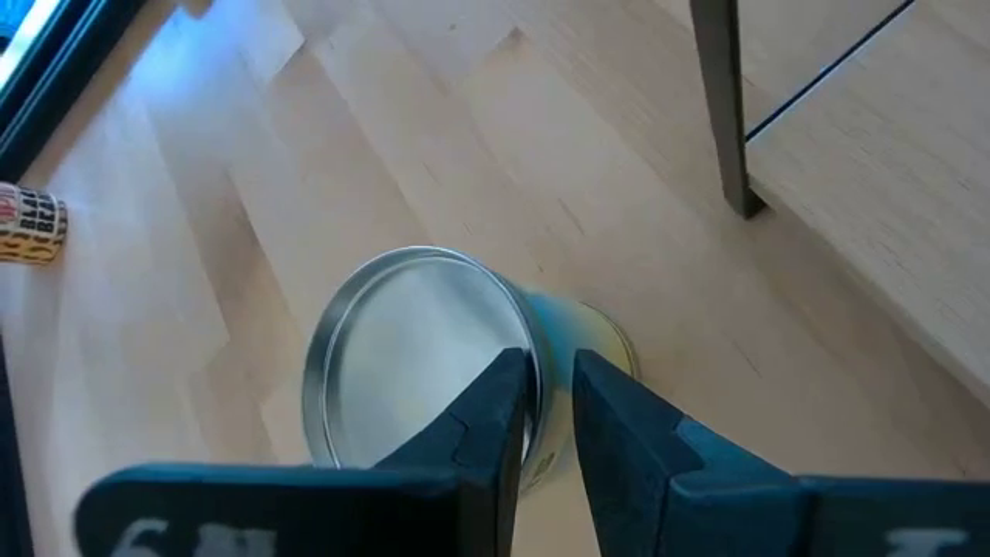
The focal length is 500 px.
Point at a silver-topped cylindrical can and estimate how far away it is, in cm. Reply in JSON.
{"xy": [424, 316], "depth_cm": 12.8}
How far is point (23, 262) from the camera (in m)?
0.372
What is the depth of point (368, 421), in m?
0.130
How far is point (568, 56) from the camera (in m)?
0.203
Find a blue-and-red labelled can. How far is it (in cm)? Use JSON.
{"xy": [33, 211], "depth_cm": 36.0}
